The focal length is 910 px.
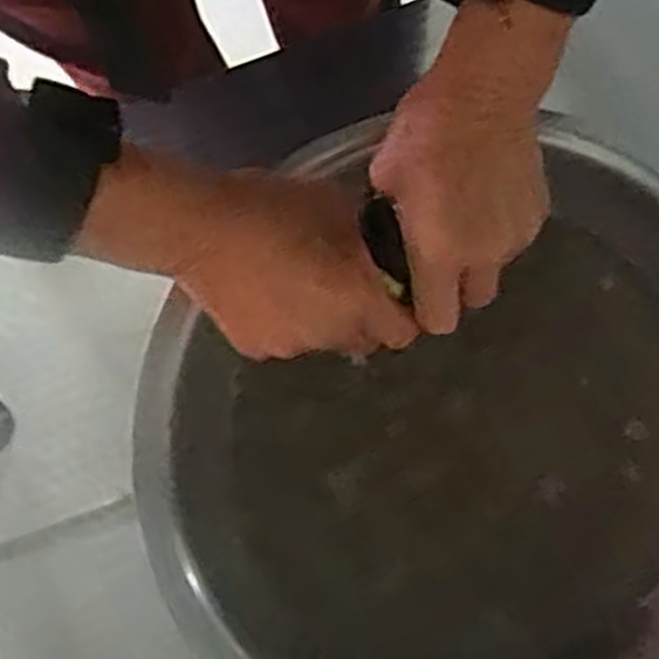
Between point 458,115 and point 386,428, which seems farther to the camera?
point 386,428

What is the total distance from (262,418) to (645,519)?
0.238m

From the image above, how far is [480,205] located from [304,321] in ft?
0.315

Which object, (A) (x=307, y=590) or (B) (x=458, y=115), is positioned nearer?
(B) (x=458, y=115)

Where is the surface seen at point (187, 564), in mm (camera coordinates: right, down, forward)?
(-70, 118, 496)

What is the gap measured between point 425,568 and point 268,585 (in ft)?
0.300

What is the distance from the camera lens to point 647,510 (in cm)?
53.7

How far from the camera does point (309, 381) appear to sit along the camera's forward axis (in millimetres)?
573

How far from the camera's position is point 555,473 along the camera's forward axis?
552mm

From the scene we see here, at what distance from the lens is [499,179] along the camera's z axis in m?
0.410

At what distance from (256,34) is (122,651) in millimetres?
543

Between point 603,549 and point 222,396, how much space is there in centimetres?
24.6

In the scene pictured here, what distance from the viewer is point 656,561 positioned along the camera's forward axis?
0.530 metres

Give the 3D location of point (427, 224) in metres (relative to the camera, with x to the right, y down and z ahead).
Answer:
(0.045, -0.049, 0.416)

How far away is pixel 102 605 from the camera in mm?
612

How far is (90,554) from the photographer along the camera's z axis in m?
0.617

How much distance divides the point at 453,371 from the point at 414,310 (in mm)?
139

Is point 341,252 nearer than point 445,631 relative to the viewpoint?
Yes

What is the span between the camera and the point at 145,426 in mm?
504

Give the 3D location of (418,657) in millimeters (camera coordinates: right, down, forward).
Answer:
(53, 188, 545)

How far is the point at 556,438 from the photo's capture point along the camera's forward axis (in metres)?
0.553
